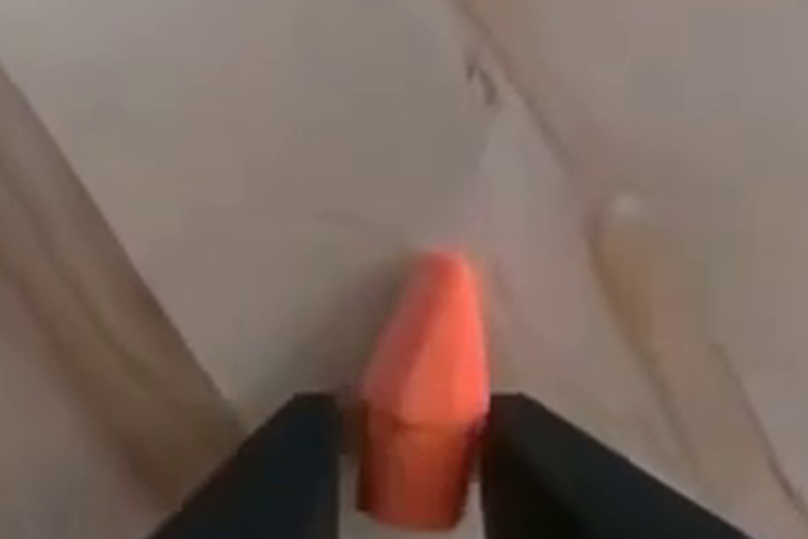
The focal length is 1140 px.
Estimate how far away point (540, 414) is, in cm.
10.0
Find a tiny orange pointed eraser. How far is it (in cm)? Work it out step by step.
Pixel: (421, 372)
Edges: (419, 257), (419, 530)
Apparent size = 530 - 257 = 273 px
True size ≈ 2.4 cm
Depth = focal length * true size / apparent size = 1140 * 2.4 / 273 = 10.0 cm
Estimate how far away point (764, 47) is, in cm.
10.3
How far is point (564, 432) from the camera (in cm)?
9.6
